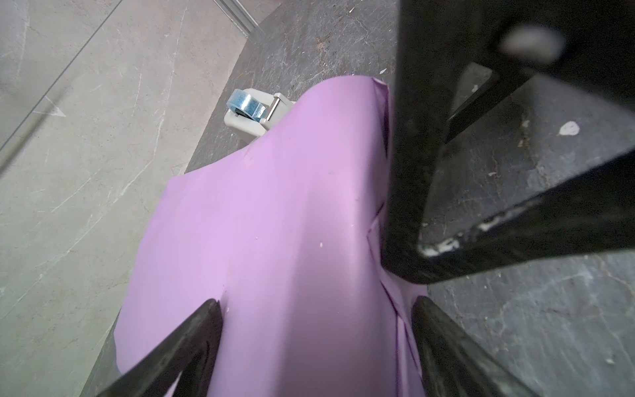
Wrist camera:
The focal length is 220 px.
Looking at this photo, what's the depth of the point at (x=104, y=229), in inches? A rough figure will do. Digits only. 16
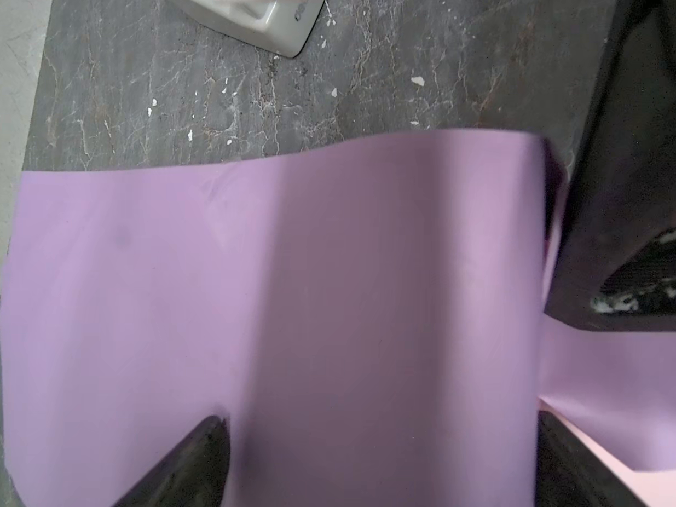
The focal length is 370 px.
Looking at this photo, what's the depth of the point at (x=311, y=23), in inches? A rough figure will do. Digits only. 7
